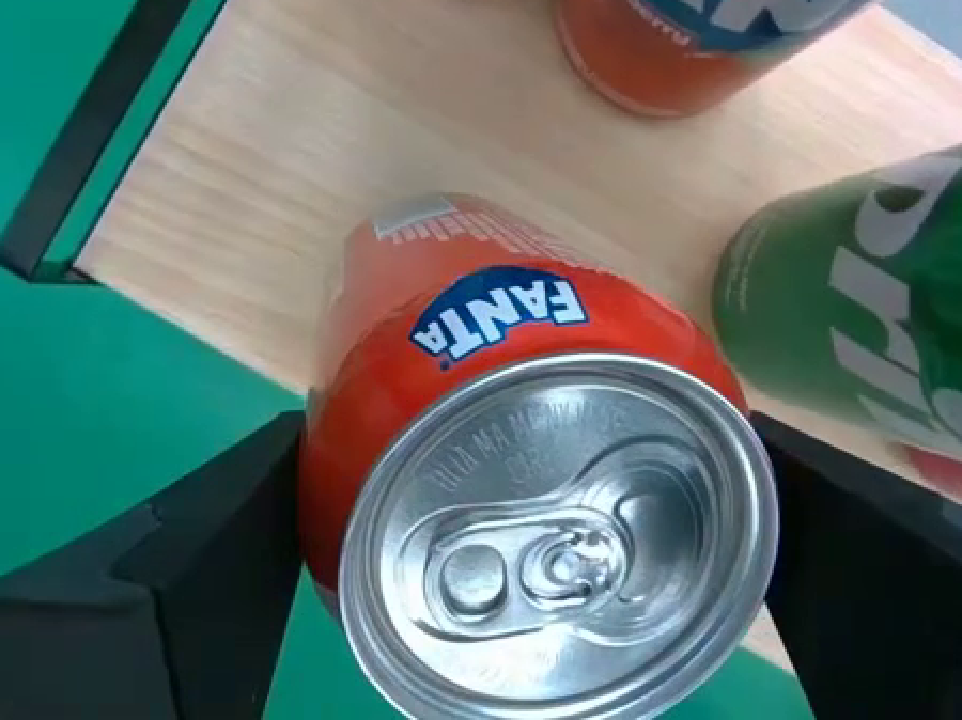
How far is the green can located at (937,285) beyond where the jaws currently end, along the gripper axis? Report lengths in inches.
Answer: Around 0.5 inches to go.
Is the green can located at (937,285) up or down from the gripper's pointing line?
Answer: You'd move up.
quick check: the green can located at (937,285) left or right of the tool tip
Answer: Looks like right.
